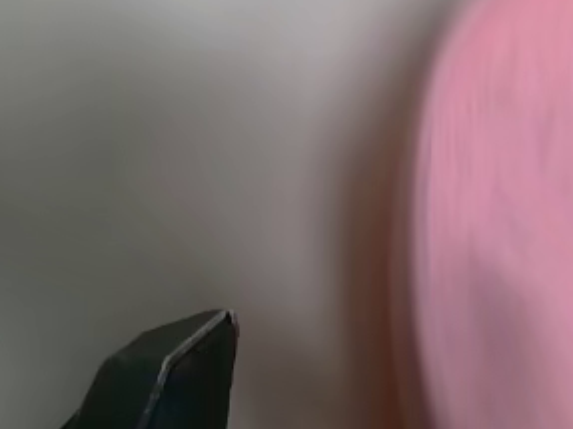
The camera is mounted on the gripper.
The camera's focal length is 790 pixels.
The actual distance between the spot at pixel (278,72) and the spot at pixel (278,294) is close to 4.0 cm.
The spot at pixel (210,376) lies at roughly 8.7 cm from the camera.
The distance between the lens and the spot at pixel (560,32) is 18.2 cm.
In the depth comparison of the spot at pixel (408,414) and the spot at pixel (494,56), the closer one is the spot at pixel (408,414).
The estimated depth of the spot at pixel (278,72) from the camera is 13.6 cm.
